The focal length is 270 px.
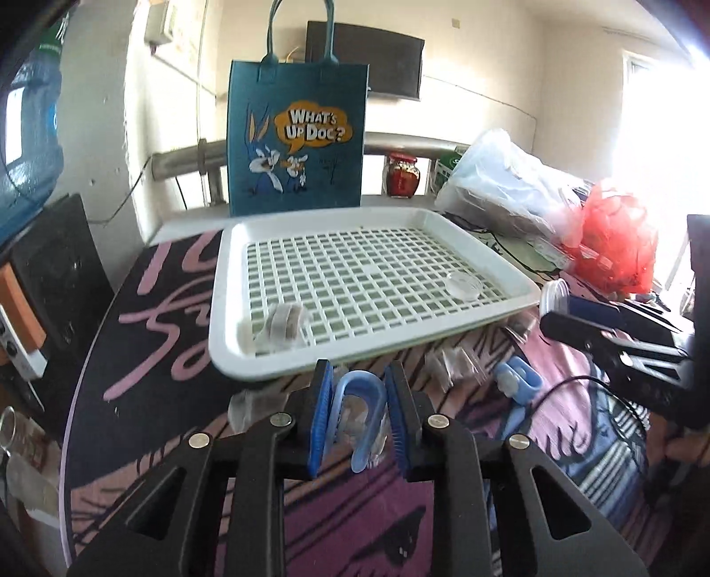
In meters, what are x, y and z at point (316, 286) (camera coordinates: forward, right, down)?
(0.267, -0.040, -0.011)

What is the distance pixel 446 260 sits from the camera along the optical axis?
1.090 ft

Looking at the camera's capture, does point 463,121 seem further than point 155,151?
Yes

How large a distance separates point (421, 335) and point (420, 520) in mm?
122

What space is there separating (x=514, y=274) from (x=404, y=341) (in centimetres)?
18.9

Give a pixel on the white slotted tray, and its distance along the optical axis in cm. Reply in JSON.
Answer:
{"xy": [266, 369], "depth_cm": 15.2}

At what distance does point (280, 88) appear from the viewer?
1.188 feet

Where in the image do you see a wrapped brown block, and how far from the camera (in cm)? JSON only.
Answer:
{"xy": [284, 324], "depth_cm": 19.1}

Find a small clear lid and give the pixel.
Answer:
(463,284)

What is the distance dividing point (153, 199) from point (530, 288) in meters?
0.651

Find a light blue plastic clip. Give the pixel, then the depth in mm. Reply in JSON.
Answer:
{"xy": [361, 379], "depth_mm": 109}

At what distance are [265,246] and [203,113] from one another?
100.8cm

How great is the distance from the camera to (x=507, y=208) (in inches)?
17.25

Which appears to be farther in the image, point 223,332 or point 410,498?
point 223,332

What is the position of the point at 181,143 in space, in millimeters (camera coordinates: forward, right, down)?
(566, -499, -441)

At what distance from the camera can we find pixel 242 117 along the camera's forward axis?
1.188 feet

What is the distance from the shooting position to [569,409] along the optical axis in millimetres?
167

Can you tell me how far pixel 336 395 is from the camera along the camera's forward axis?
10.3 cm

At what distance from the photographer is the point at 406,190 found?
587mm

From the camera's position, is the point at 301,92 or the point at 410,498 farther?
the point at 301,92

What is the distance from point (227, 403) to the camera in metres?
0.166
